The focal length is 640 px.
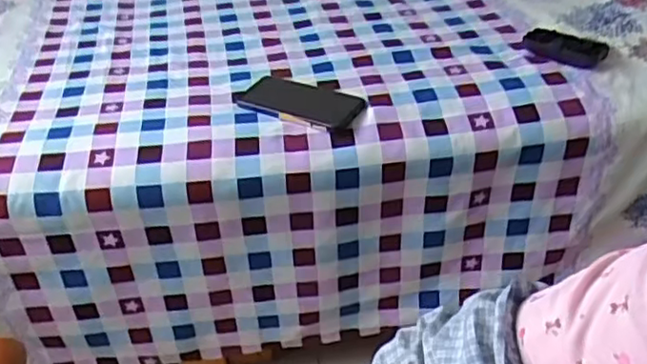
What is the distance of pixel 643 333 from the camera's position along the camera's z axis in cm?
28.9

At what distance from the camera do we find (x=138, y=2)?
1176mm

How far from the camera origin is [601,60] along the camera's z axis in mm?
880

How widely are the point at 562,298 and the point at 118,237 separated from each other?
1.902 feet

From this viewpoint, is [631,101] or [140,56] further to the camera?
[140,56]

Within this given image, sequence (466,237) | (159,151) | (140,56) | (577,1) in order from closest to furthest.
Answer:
(159,151) → (466,237) → (140,56) → (577,1)

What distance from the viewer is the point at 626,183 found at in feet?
2.827

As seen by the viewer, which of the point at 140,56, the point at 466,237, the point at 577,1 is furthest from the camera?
the point at 577,1

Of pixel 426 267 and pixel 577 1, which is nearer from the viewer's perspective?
pixel 426 267

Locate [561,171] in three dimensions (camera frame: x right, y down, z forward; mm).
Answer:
(309, -14, 838)

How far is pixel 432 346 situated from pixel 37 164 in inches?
22.53

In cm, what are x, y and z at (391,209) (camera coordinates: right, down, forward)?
(8.8, 3.5, 83.4)

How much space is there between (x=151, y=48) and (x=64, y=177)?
34.1cm

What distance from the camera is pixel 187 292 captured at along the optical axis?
847 millimetres

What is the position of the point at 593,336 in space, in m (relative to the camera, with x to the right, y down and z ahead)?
(0.131, 0.075, 0.312)

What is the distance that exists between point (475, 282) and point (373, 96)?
0.310m

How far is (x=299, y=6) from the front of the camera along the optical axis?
1.117 metres

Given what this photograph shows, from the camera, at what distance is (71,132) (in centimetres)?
80.3

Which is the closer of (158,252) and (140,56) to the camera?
(158,252)

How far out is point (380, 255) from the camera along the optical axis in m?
0.879

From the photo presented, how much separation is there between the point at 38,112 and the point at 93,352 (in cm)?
34.2

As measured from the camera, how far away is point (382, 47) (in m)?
0.982

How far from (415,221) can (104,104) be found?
45.3 centimetres
